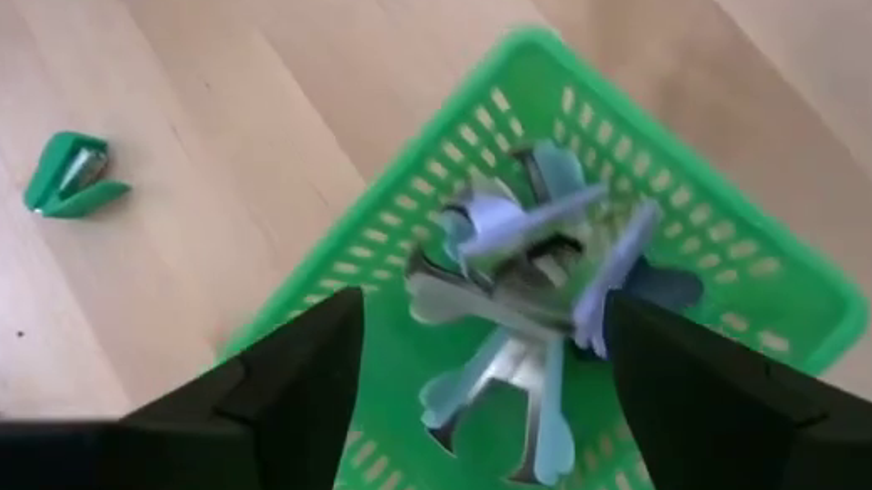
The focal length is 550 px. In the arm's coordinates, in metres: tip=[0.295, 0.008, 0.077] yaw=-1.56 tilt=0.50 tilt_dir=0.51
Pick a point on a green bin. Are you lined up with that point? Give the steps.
Green bin: pixel (782, 304)
Going straight down, the gripper lands at: (517, 304)
Error right in the picture ≈ 0.066 m
Error up in the picture ≈ 0.001 m
Picture right, in the arm's axes = (cos(yaw), sin(yaw)) = (cos(-1.56), sin(-1.56)) = (0.011, -1.000)
Picture up, in the arm's axes = (-sin(yaw), cos(yaw)) = (1.000, 0.011)
Move = error right × picture right + error up × picture up = 0.066 × (0.011, -1.000) + 0.001 × (1.000, 0.011) = (0.002, -0.066) m
New position = tip + move = (0.295, 0.008) + (0.002, -0.066) = (0.297, -0.058) m
Length of the move = √(0.002² + (-0.066)²) = 0.066 m
Lined up (within 0.02 m)? 0.066 ≥ 0.02, so no
